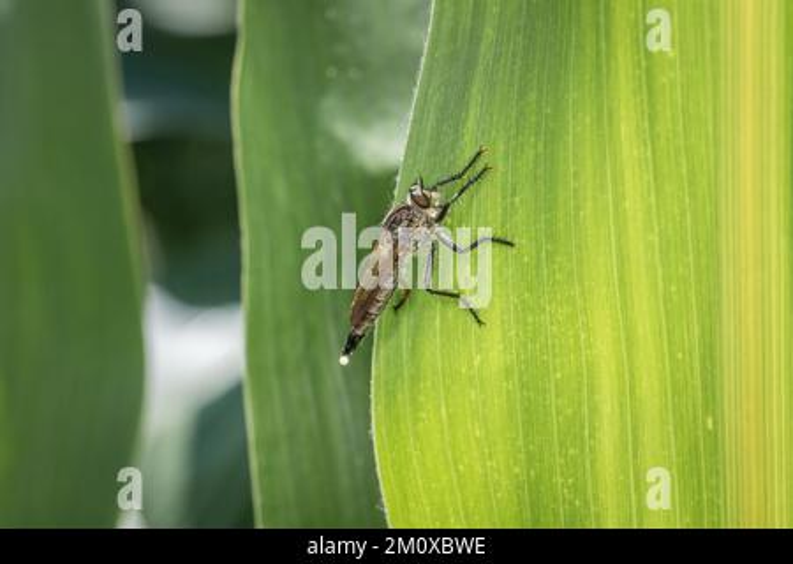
**Question:** What depth does the camera see the fly on leaf at (406, 244) at (centimeters)?
**Answer:** 18.0 cm.

**Question:** Which has more distance from the camera: the spot at (548, 277) or the spot at (43, 457)?
**Answer:** The spot at (43, 457).

**Question:** Report the point-to-point distance between the spot at (450, 134) and the fly on leaf at (406, 244). Measure in centimeters.
**Answer:** 2.1 cm.

**Question:** which of the spot at (342, 173) and the spot at (450, 134) does the camera see from farther away
**Answer:** The spot at (342, 173).

**Question:** How far is the spot at (43, 457) away from the spot at (342, 173) (centimeters)?
**Answer:** 5.2 cm.

